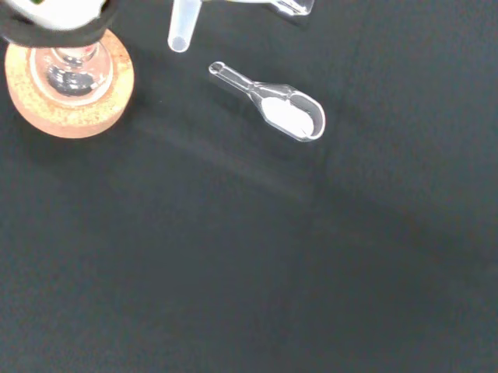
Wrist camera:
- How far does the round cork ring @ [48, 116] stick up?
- Its top is 31 millimeters up.
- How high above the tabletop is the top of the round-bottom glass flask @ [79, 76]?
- It reaches 64 millimeters.
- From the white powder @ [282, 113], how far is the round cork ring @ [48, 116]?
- Close to 180 millimeters.
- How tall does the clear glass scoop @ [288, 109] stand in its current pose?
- Its top is 21 millimeters up.
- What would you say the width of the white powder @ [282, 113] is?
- Around 21 millimeters, I'd say.
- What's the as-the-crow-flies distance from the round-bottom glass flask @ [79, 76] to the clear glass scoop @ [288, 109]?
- Just about 166 millimeters.
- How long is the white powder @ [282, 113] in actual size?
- About 50 millimeters, I think.
